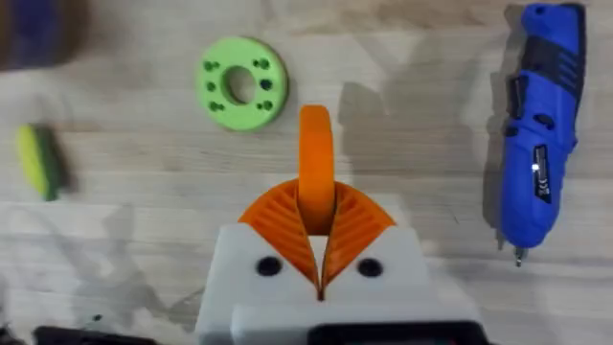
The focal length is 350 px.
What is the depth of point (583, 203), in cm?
32.9
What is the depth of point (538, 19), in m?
0.27
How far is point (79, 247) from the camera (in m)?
0.47
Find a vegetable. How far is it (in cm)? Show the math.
Location: (39, 160)
Endpoints: (30, 124), (49, 201)
Apparent span = √((49 − 30)² + (201 − 124)²) = 79 px
True span ≈ 9.2 cm
Depth = focal length × true span / apparent span = 350 × 9.2 / 79 = 40.8 cm
